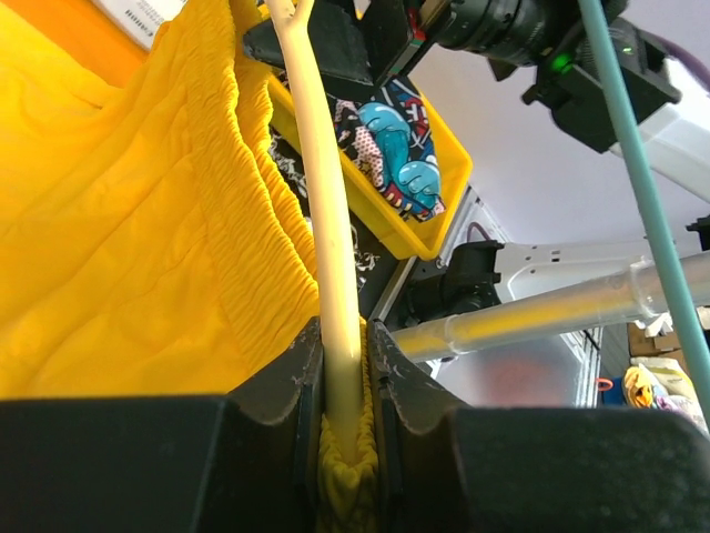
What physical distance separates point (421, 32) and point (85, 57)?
346 mm

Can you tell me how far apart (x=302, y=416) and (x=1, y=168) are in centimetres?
37.0

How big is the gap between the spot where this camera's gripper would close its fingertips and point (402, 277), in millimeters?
471

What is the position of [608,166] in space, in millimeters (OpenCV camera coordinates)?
(409, -170, 696)

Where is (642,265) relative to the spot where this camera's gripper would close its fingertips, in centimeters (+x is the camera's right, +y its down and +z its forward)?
(12.3, -2.1, 3.2)

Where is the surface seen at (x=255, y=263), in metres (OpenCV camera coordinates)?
(-0.043, -0.003, 0.185)

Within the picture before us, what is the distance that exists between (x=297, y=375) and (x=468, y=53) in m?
0.69

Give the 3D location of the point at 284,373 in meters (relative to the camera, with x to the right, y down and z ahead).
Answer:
(-0.015, 0.022, 0.093)

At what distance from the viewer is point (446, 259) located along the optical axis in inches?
27.56

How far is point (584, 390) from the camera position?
2.942 ft

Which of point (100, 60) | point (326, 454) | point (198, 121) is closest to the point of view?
point (326, 454)

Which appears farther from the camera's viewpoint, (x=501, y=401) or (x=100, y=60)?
(x=501, y=401)

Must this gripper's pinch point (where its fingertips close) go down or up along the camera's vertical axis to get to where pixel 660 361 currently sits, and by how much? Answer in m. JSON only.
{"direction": "down", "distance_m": 0.570}

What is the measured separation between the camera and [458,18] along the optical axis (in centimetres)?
24.0

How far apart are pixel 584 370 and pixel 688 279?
860mm

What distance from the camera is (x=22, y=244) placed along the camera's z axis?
0.30 metres

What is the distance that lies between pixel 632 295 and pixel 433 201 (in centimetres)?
39.0

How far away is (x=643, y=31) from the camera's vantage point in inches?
11.94

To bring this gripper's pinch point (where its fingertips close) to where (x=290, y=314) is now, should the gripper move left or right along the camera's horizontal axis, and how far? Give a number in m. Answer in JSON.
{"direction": "left", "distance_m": 0.023}

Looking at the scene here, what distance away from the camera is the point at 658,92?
0.898ft

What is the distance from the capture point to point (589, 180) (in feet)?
2.38

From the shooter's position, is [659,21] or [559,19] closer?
[559,19]

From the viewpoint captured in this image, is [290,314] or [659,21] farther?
[659,21]

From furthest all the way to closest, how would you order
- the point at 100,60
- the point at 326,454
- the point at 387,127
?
the point at 387,127 > the point at 100,60 > the point at 326,454

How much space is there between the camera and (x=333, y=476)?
0.303 ft

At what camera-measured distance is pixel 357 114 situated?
52.1cm

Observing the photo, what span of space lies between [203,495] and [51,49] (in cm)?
47.0
